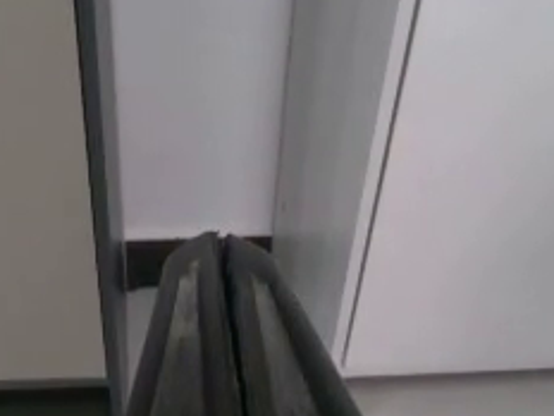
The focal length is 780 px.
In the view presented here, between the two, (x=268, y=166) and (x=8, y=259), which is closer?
(x=8, y=259)

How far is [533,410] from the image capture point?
0.648 metres

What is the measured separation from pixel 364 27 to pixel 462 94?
63 millimetres

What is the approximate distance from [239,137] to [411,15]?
11.98 inches

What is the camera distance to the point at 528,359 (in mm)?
558

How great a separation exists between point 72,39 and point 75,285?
15.6cm

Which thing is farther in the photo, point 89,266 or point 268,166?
point 268,166

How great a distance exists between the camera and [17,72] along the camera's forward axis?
0.372 meters

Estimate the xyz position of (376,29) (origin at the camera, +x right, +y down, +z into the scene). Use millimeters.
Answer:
(48, -88, 415)

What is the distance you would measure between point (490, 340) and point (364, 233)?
139mm

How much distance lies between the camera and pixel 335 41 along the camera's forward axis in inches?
19.27

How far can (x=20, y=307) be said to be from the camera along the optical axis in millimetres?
461

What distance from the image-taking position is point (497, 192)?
1.513 feet

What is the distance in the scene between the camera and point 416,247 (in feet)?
1.560

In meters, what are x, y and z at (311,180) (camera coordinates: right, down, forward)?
(0.023, -0.018, 0.563)

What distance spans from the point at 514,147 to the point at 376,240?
0.088 meters

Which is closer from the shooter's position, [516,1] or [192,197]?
[516,1]

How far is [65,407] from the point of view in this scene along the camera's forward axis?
0.592 m

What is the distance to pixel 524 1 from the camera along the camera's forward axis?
393 millimetres

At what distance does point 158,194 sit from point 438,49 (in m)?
0.356

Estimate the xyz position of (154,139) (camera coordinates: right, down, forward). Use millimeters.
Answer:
(-105, -57, 667)
